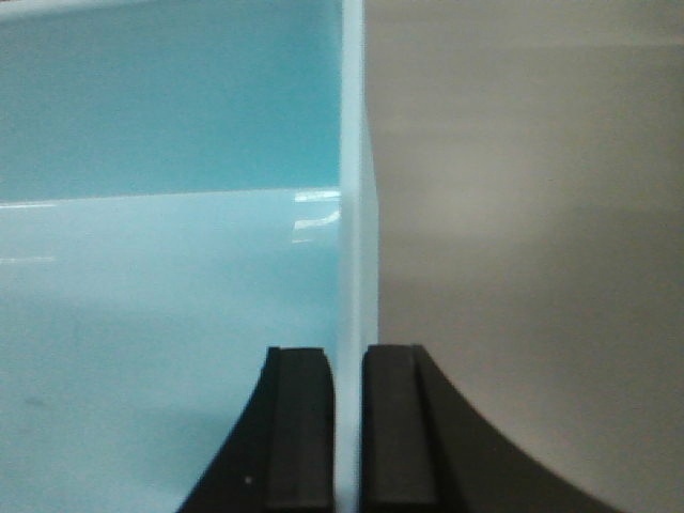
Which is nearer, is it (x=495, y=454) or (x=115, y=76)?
(x=495, y=454)

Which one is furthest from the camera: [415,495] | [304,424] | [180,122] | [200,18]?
[180,122]

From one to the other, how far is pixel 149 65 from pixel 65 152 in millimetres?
77

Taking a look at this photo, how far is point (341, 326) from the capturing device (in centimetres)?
12.2

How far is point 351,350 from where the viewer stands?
0.364 feet

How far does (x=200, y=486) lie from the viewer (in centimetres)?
7.5

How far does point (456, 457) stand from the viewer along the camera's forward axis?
0.08 meters

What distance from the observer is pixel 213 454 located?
0.23 m

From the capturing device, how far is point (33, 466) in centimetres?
22.1

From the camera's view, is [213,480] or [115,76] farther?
[115,76]

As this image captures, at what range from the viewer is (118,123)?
21.3 cm

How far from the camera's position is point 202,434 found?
0.753 ft

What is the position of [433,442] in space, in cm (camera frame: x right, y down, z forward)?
(1.4, 3.2, 8.2)

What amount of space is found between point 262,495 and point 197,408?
169mm

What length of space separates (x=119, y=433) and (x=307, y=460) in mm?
175

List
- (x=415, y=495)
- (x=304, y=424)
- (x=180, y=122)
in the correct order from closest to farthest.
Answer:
(x=415, y=495), (x=304, y=424), (x=180, y=122)

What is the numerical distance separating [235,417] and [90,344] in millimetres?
68

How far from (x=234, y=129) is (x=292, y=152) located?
2.7 centimetres

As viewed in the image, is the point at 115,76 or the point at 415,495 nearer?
the point at 415,495

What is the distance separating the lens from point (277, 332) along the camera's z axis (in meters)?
0.24

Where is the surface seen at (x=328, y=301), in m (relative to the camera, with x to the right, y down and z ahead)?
(-0.006, 0.029, 0.240)

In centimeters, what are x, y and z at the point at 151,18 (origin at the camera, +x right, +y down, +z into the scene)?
(-5.6, -6.5, 15.7)
